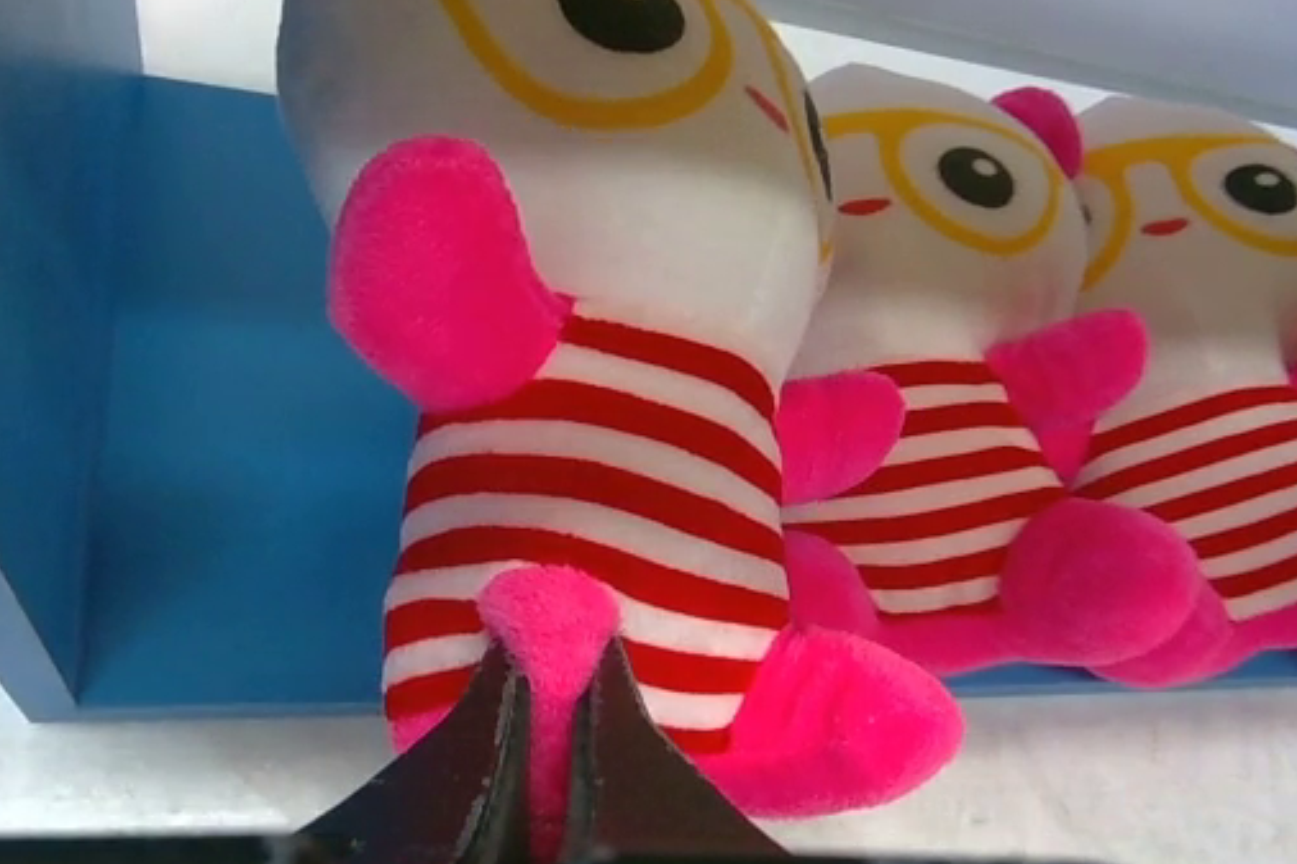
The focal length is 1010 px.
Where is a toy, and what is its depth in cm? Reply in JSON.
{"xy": [990, 567], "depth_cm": 24.5}
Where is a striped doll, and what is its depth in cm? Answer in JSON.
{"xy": [580, 221], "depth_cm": 15.9}
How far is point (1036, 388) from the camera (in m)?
0.255
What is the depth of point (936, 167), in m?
0.260
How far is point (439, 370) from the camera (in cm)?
14.8
